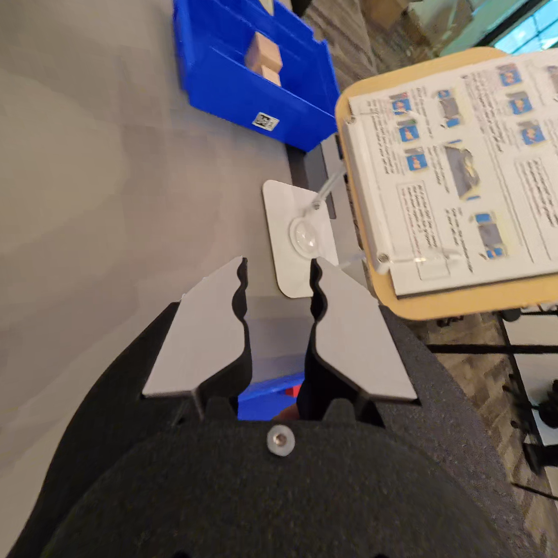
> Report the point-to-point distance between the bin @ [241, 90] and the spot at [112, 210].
Approx. 266 millimeters.
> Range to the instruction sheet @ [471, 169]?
Approx. 292 millimeters.
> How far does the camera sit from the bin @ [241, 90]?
Approx. 364 millimeters.
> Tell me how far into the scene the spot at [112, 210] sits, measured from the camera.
Approx. 284 millimeters.
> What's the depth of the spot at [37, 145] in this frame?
Approx. 257 millimeters.
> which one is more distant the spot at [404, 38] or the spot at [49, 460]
The spot at [404, 38].
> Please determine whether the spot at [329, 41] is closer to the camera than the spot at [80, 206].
No.
